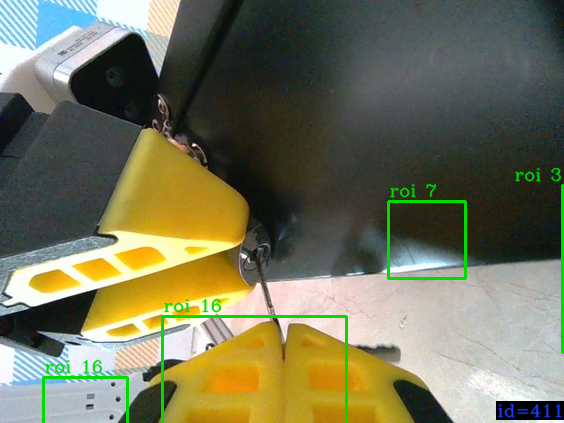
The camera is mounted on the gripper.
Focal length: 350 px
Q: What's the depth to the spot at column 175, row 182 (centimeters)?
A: 9.8
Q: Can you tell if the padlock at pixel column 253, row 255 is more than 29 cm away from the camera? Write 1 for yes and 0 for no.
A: 0
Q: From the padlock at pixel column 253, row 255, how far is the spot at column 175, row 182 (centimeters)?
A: 3.7
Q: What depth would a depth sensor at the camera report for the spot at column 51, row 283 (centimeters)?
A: 8.7
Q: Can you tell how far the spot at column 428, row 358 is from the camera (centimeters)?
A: 23.9
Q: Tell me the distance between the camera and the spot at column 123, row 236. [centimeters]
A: 8.4
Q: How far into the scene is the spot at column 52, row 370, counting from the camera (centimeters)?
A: 68.1
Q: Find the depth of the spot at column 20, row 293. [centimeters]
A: 8.6
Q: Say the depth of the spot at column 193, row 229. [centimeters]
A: 9.4
